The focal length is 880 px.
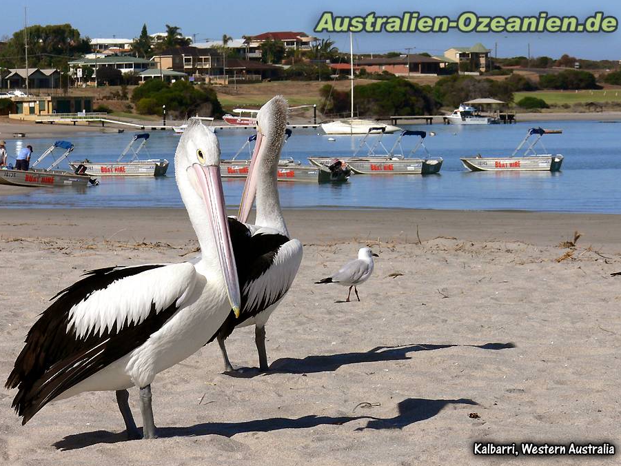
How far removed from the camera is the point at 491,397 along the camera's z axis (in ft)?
16.4

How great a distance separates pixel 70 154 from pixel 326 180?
2497 centimetres

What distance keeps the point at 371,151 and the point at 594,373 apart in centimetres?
3383

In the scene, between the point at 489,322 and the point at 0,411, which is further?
the point at 489,322

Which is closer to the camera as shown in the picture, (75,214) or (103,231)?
(103,231)

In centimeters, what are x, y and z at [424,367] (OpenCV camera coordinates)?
(73, 87, 571)

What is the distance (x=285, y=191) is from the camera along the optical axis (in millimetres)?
26949

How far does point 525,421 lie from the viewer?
4.47 metres

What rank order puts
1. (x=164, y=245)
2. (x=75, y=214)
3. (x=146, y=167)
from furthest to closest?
(x=146, y=167), (x=75, y=214), (x=164, y=245)

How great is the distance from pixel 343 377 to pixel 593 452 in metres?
1.96

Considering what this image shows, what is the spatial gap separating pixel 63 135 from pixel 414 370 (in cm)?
7046

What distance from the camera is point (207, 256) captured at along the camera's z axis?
3979 millimetres

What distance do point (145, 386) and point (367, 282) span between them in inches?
189

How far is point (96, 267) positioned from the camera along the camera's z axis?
912 cm

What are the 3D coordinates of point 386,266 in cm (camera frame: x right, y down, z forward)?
(80, 35, 940)

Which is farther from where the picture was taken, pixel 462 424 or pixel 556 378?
pixel 556 378

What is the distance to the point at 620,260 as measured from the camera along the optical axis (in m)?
10.1

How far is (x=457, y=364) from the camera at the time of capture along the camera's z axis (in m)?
5.72

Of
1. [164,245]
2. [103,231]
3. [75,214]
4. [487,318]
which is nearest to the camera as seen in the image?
[487,318]

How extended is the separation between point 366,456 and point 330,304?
384cm

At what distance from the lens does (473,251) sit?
10.7 metres

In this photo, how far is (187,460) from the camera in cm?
377

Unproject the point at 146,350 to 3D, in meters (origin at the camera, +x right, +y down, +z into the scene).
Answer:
(-0.72, 0.52, 3.90)
